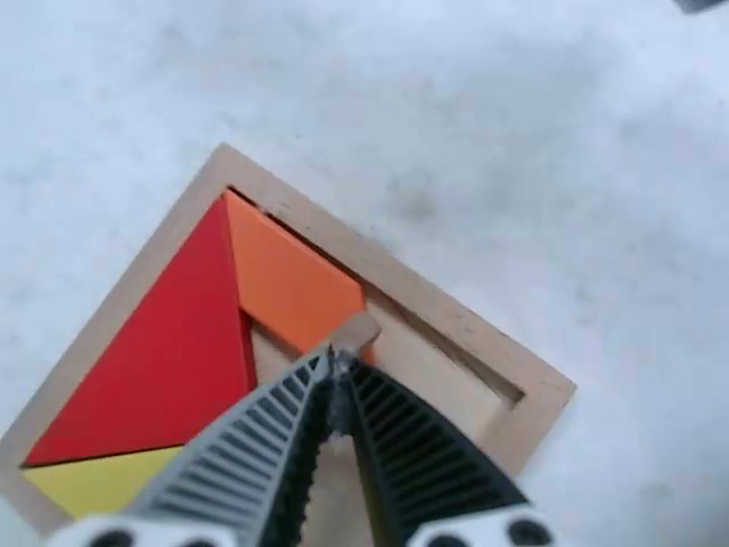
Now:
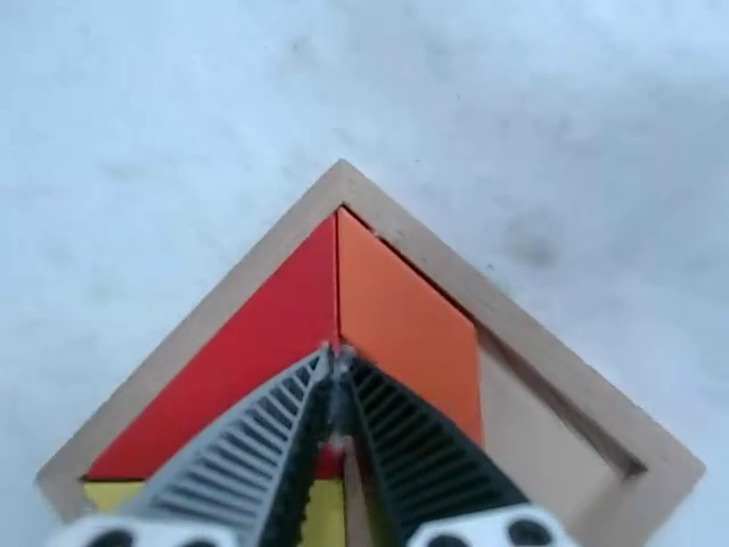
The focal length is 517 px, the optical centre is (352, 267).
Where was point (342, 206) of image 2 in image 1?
[228, 188]
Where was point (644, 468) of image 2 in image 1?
[525, 394]
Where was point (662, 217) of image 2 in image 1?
[526, 161]
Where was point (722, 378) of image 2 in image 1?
[593, 304]
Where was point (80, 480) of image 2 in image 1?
[21, 467]
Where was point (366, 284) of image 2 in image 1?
[257, 258]
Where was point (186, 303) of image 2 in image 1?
[99, 296]
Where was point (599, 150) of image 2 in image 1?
[464, 105]
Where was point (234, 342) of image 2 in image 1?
[143, 326]
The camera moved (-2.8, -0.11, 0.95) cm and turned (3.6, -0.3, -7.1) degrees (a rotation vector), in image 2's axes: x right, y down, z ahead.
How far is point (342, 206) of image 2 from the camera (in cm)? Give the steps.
Same point in image 1: (228, 188)
Lens distortion: small
Corrected for the turn = (228, 188) rotated by (-3.6, 0.3, 7.1) degrees = (240, 207)
Parallax in x = 240 - 342 = -102 px
Pixels from centre = 240 - 352 = -112 px
Depth = (focal length * move right - pixels from centre * move ahead) / parallax = (517 * (-2.8) - (-112) * 0.95) / (-102) = (-1447.6 - (-106.4)) / (-102) = -1341.2 / (-102) = 13.1 cm
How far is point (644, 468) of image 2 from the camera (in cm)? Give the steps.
Same point in image 1: (525, 394)
Lens distortion: small
Corrected for the turn = (525, 394) rotated by (-3.6, 0.3, 7.1) degrees = (512, 450)
Parallax in x = 512 - 644 = -132 px
Pixels from centre = 512 - 352 = 160 px
Depth = (focal length * move right - pixels from centre * move ahead) / parallax = (517 * (-2.8) - 160 * 0.95) / (-132) = (-1447.6 - 152) / (-132) = -1599.6 / (-132) = 12.1 cm
